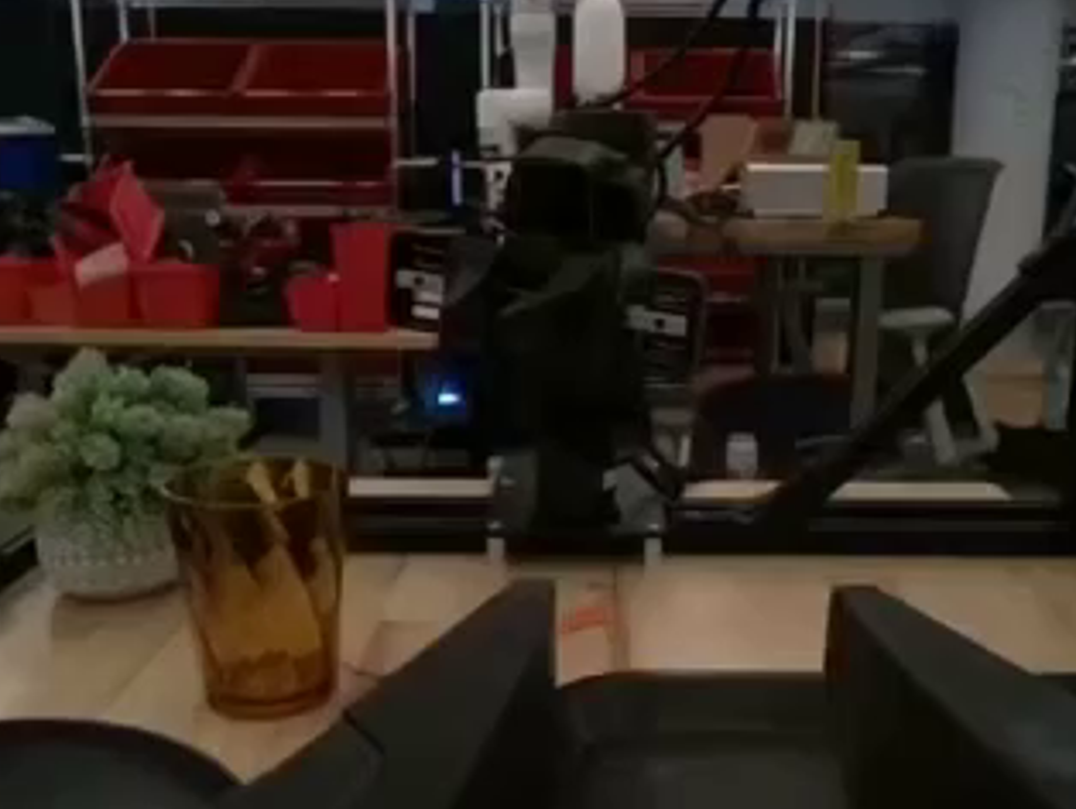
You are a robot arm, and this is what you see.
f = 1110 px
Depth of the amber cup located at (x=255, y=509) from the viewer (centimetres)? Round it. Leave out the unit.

51

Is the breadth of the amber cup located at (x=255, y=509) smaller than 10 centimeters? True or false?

true

